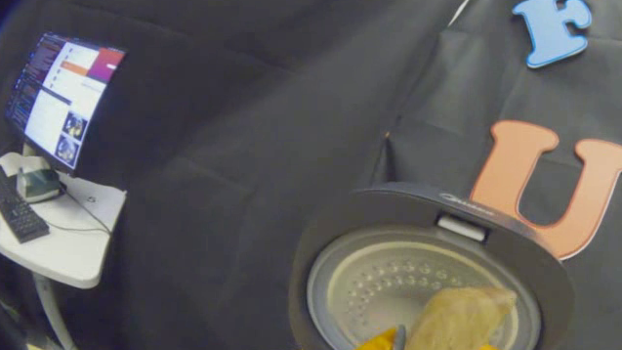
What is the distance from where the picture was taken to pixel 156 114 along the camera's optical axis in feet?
3.029

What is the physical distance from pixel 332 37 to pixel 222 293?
981 millimetres

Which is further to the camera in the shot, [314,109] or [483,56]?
[314,109]

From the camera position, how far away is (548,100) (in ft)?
1.799

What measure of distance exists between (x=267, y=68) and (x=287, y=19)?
201 millimetres

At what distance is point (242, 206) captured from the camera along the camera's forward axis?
38.66 inches

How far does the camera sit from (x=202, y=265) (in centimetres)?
98.5

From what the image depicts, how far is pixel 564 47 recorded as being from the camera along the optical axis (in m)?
0.524

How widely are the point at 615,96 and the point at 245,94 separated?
3.246 ft

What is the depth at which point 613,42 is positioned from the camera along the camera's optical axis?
41.9cm

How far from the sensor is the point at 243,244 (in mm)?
968

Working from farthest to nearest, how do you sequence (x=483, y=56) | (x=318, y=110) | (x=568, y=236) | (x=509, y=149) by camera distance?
1. (x=318, y=110)
2. (x=483, y=56)
3. (x=509, y=149)
4. (x=568, y=236)

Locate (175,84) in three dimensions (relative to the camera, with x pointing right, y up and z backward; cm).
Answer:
(-45.4, 32.2, -92.5)

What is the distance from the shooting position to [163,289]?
3.110 feet

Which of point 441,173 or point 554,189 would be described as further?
point 441,173

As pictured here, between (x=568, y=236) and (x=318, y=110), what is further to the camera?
(x=318, y=110)

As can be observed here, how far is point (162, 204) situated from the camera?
3.109ft

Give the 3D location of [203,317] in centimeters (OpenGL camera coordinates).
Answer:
(-42.0, -52.3, -98.7)

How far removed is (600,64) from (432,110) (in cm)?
44.5

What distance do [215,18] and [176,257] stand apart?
2.799ft

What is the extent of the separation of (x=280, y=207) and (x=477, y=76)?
2.192 ft

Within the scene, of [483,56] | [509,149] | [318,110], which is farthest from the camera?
[318,110]

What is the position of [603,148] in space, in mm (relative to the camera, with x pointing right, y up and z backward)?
(524, 79, -411)
